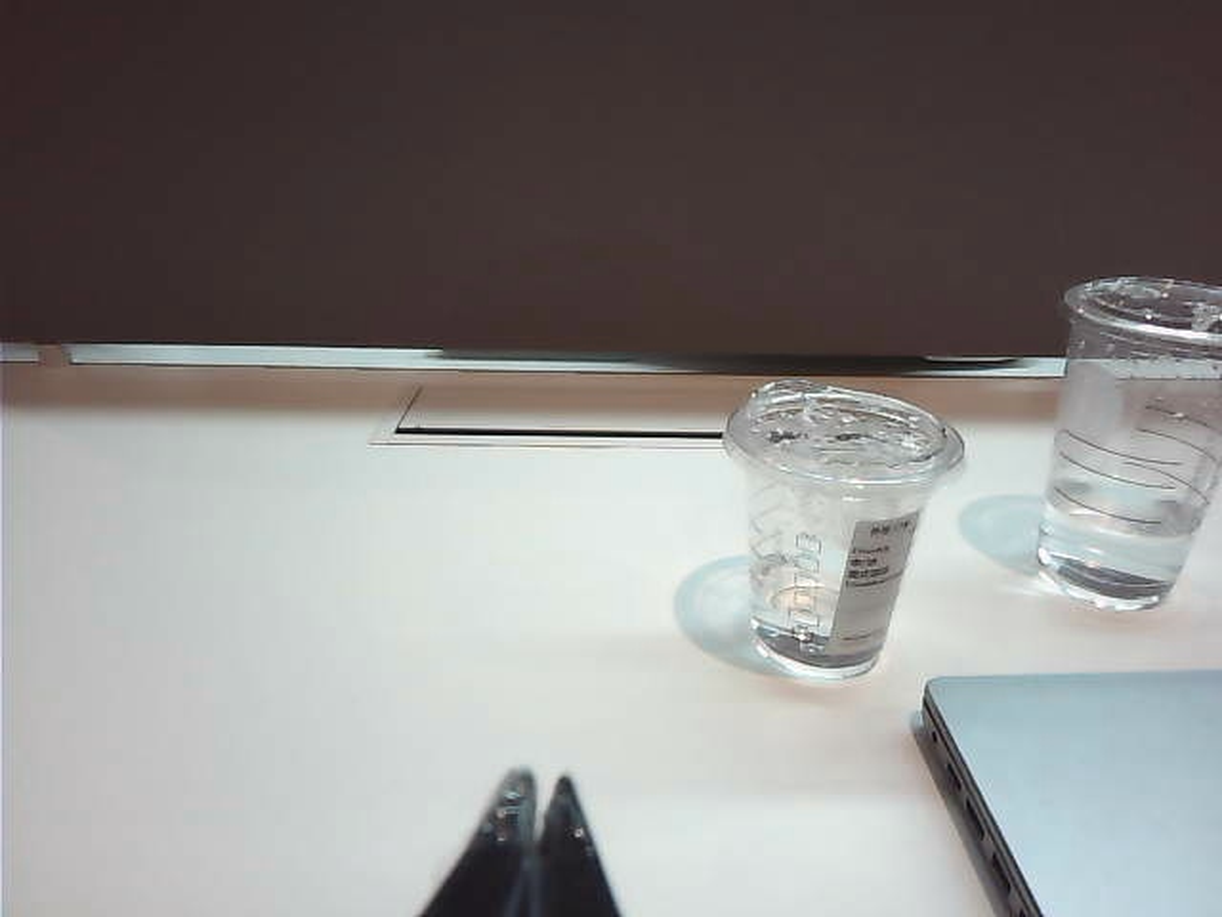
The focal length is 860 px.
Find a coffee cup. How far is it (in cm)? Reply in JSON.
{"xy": [842, 526], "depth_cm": 33.9}
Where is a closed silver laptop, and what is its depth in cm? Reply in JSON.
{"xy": [1098, 774], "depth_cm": 30.3}
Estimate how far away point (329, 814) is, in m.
0.311
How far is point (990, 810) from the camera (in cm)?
29.1
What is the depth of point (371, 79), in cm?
63.1
